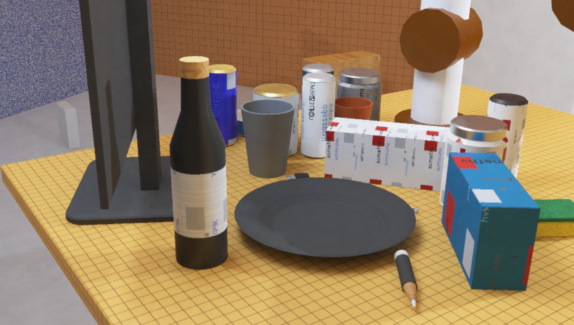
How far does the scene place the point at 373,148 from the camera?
0.919 metres

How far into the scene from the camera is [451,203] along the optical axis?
2.518 feet

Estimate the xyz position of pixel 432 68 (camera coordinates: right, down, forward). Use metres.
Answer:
(0.242, -0.156, 1.049)

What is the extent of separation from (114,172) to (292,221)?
9.73 inches

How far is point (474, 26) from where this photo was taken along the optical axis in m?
1.063

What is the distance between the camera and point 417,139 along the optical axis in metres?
0.897

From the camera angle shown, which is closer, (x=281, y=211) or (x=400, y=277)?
(x=400, y=277)

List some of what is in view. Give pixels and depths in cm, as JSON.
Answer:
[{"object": "monitor", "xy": [118, 118], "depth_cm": 70.6}, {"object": "bottle", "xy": [198, 173], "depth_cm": 66.3}, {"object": "marker", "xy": [406, 275], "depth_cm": 67.0}, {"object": "plate", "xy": [325, 217], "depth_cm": 82.4}]

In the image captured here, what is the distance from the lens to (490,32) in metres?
2.583

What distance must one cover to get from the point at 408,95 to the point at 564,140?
37.2 cm

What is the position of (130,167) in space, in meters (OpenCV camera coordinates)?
(-0.239, 0.008, 0.960)

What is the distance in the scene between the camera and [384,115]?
126.6 cm

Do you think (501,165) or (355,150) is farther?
(355,150)

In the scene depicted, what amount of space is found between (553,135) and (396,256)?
0.600m

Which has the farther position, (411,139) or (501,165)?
(411,139)

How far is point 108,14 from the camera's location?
657 mm

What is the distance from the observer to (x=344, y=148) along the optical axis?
0.930 meters

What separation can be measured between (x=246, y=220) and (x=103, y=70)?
26.5 cm
